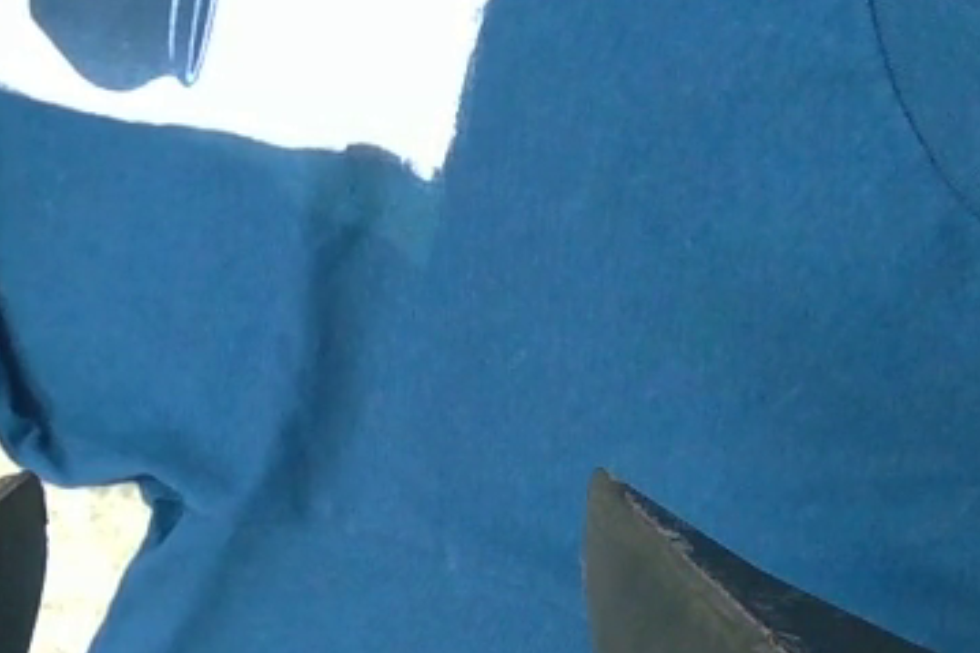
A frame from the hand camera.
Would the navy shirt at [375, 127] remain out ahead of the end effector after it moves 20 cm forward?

Nope.

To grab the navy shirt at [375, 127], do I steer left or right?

right

